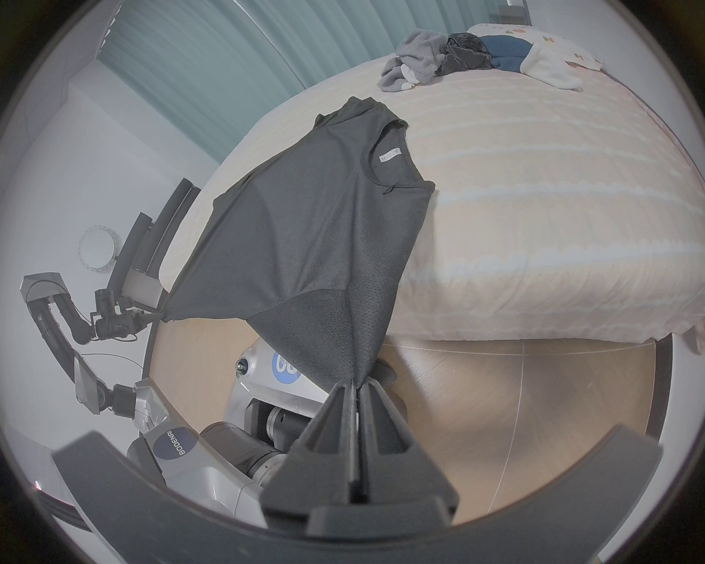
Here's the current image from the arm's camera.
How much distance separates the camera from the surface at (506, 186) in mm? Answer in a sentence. The depth is 147 mm.
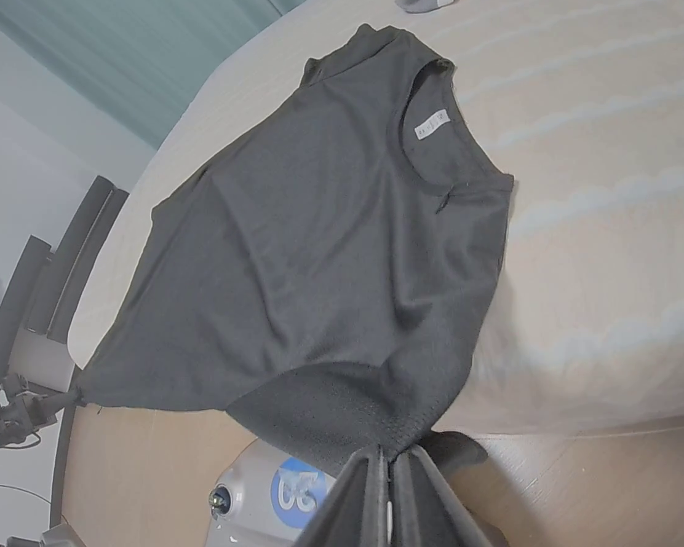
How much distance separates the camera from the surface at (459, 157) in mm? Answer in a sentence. The depth is 214 mm.
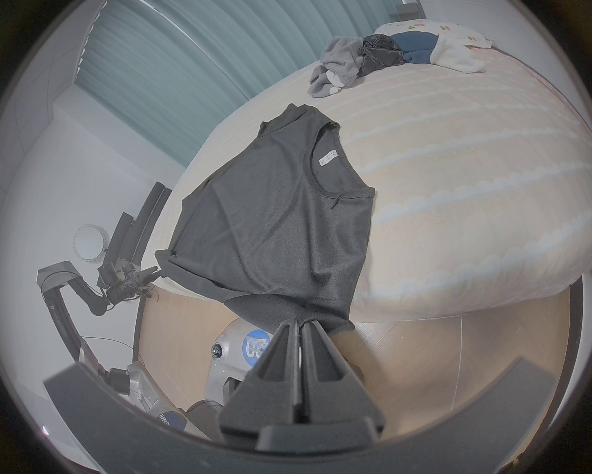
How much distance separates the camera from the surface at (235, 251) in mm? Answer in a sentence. The depth is 234 mm.
